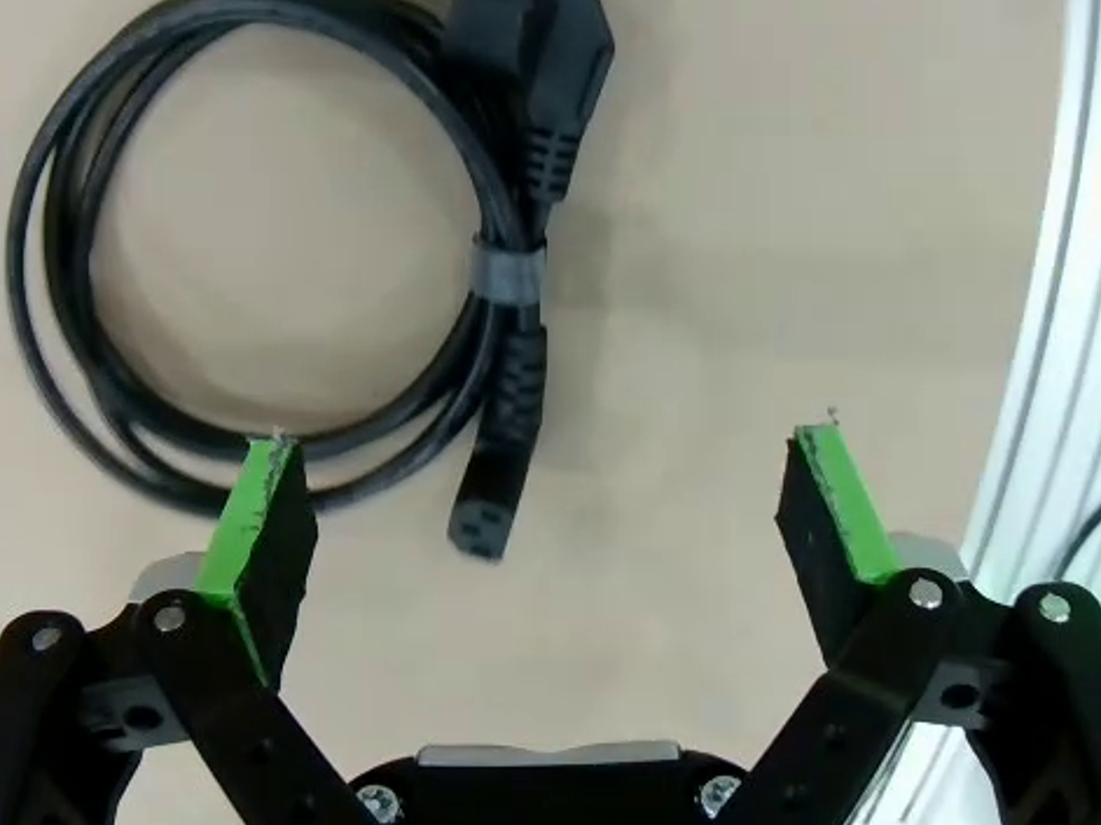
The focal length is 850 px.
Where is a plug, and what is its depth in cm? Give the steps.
Location: (527, 22)
Opposite edges: (480, 78), (599, 0)
Apparent size = √((599 - 480)² + (78 - 0)²) = 142 px
Physical size ≈ 3.2 cm
Distance from the camera = focal length · physical size / apparent size = 850 · 3.2 / 142 = 19.2 cm
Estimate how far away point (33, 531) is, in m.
0.27
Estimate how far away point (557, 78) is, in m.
0.19
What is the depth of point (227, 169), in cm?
22.3
